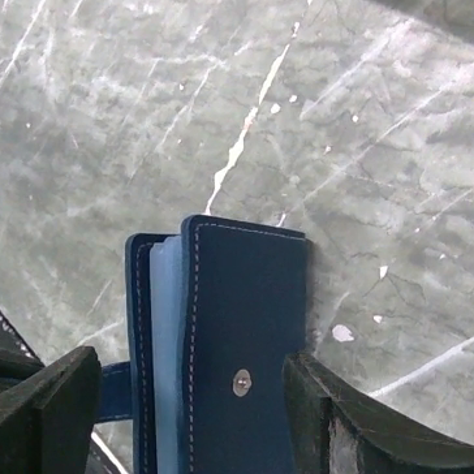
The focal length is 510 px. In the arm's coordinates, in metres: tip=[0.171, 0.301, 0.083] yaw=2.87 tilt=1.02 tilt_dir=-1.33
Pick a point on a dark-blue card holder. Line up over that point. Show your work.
Dark-blue card holder: pixel (242, 283)
Where the gripper would land: (215, 350)
Offset right in the image ~ -0.002 m
Offset up in the image ~ 0.020 m
Image right, in the arm's axes = (cos(yaw), sin(yaw)) = (cos(2.87), sin(2.87)) = (-0.963, 0.268)
Image up, in the arm's axes = (-sin(yaw), cos(yaw)) = (-0.268, -0.963)
Move = offset right * image right + offset up * image up = -0.002 * (-0.963, 0.268) + 0.020 * (-0.268, -0.963) = (-0.003, -0.020) m
Target = tip + move = (0.171, 0.301) + (-0.003, -0.020) = (0.168, 0.281) m
Distance to move = sqrt((-0.003)**2 + (-0.020)**2) = 0.02022 m
Lined up before the move (within 0.02 m)? 0.02022 >= 0.02, so no
